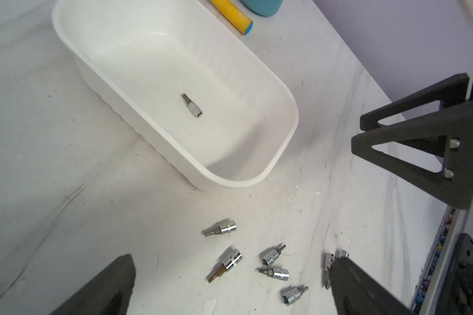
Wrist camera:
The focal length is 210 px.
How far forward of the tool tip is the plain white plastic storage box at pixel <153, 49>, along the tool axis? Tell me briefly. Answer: Approximately 24.9 centimeters.
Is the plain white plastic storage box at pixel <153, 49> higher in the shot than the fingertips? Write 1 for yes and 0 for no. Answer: 1.
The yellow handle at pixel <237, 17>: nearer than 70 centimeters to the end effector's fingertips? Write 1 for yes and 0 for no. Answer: 1
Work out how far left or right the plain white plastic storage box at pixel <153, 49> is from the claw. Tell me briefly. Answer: From here, 11.2 centimeters to the left.
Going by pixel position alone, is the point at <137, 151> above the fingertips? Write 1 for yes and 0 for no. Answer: 1.
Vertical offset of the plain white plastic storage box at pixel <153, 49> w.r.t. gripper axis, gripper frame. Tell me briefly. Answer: About 7.9 centimeters up.
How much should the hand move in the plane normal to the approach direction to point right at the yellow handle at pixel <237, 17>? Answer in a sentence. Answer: It's 0.4 centimeters to the right and 12.4 centimeters up.
